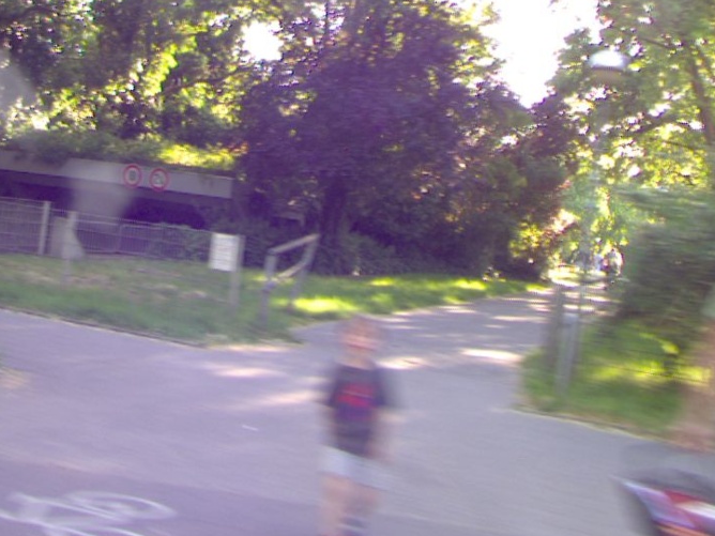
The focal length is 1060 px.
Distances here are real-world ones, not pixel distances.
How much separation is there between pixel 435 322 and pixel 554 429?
861cm

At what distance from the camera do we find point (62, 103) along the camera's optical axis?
3138cm

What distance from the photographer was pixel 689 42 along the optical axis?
32575 mm

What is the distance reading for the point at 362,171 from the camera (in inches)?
946

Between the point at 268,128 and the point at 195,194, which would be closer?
the point at 268,128

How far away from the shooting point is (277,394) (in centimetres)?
936

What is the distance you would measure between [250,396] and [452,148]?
1564cm

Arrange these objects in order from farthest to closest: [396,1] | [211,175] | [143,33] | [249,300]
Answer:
[143,33], [211,175], [396,1], [249,300]

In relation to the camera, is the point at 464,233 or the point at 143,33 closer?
the point at 143,33

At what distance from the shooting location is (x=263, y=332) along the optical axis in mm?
13113

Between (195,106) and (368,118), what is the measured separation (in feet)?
50.9

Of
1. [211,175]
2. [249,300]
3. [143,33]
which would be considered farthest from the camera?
[143,33]

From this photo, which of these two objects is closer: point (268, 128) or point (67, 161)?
point (268, 128)

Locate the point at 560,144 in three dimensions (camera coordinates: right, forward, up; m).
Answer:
(7.94, 43.15, 4.73)

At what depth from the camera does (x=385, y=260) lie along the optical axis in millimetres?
32621

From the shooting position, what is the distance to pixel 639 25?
3170cm

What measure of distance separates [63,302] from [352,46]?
18.5 metres

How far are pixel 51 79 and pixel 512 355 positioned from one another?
64.4 feet

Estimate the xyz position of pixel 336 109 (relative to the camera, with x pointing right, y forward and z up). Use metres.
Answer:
(-0.49, 22.94, 3.31)

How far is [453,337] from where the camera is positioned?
16088mm

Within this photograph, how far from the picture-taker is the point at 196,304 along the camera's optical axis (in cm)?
1403

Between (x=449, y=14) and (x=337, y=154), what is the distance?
5.84 metres

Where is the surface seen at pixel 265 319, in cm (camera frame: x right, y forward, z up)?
(-117, 1327, -62)
